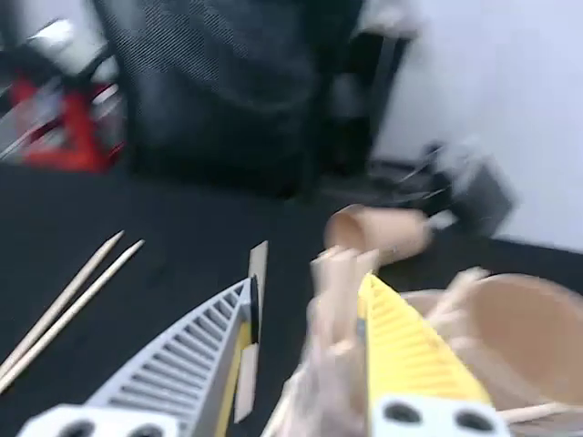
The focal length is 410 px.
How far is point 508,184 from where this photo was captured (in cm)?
120.9

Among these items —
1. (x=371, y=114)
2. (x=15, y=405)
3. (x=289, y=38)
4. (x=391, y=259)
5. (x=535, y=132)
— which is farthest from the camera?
(x=371, y=114)

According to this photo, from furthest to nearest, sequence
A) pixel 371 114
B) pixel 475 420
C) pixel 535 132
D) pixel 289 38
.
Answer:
1. pixel 371 114
2. pixel 535 132
3. pixel 289 38
4. pixel 475 420

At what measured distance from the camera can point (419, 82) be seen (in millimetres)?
1493

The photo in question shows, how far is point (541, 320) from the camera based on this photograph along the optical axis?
23.6 centimetres

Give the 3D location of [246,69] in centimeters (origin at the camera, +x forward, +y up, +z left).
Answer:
(69.1, 24.1, 5.8)

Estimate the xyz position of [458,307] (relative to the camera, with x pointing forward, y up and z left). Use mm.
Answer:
(230, -52, -98)

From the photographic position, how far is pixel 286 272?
44.9 cm

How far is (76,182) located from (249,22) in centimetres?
35.0

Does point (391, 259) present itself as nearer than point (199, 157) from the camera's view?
Yes

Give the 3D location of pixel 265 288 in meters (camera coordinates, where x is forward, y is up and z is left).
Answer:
(0.429, -0.077, 0.016)

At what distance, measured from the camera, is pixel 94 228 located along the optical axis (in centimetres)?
45.9

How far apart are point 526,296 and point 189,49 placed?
0.612 meters

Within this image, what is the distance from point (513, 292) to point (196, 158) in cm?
67.9

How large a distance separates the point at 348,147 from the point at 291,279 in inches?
50.56

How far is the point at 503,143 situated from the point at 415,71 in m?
0.417

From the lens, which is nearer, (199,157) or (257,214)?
(257,214)

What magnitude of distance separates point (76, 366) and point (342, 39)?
622mm

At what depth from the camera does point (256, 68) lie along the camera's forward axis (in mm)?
691

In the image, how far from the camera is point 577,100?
971 millimetres

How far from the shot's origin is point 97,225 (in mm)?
463

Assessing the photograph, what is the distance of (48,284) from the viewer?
39.7 centimetres

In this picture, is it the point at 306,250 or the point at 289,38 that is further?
the point at 289,38
